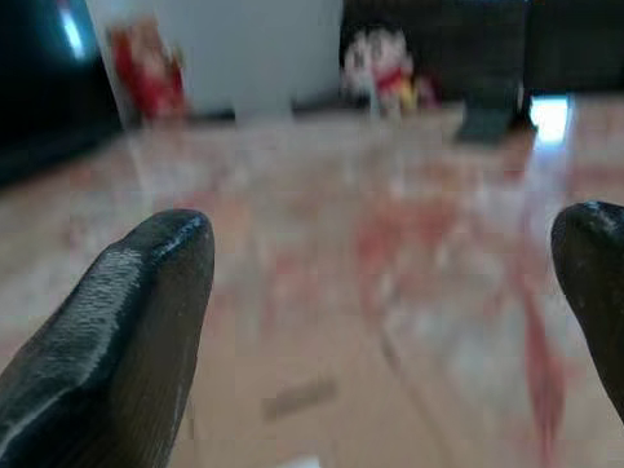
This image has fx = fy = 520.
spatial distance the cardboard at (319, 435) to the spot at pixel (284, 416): 2.3 centimeters.
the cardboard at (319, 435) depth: 23.6 centimeters.
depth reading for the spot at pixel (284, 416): 25.0 centimeters.
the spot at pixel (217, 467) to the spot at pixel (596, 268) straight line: 19.5 centimeters.
